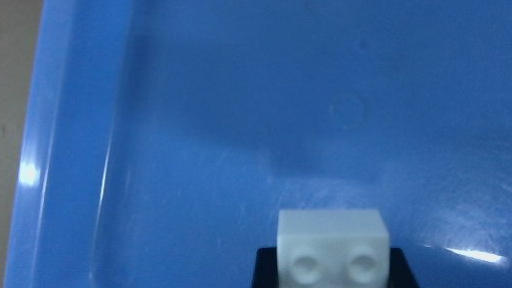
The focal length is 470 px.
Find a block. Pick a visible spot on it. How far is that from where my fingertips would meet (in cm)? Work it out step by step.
Where the fingertips would meet: pixel (333, 272), depth ≈ 16.0 cm
Block: pixel (331, 251), depth ≈ 13.4 cm
Ahead = object depth - fingertip depth = 13.4 - 16.0 = -2.6 cm
Right of the fingertips ≈ -0.3 cm
Down from the fingertips ≈ -1.5 cm
Straight-line distance = √(ahead² + right² + down²) = √((-2.6)² + (-0.3)² + (-1.5)²) = 3.0 cm
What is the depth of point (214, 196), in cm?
21.5
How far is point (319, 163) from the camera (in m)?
0.210
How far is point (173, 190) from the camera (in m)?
0.216
